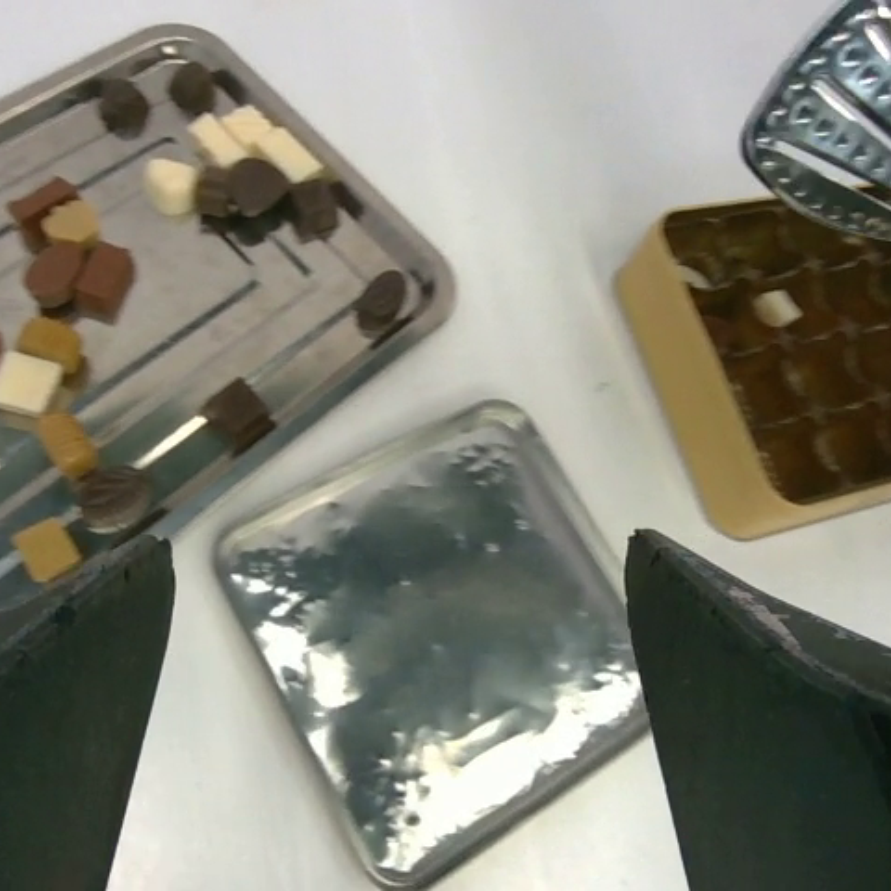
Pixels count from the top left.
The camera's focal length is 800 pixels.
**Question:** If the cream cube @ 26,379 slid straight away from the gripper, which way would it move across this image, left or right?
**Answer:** left

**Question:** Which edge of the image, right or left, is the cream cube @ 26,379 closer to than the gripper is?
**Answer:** left

